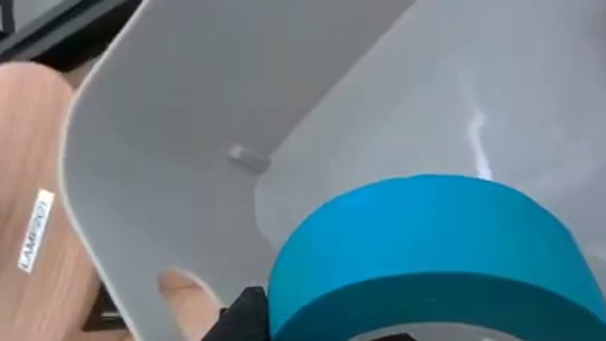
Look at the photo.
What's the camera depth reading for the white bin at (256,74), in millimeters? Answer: 142 mm.
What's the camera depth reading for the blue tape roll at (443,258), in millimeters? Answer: 70 mm.
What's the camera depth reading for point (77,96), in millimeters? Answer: 105 mm.
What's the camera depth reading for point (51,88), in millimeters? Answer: 184 mm.
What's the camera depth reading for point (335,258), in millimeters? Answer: 77 mm.
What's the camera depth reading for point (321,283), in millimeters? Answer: 74 mm.
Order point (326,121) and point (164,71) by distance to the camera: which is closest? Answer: Point (164,71).
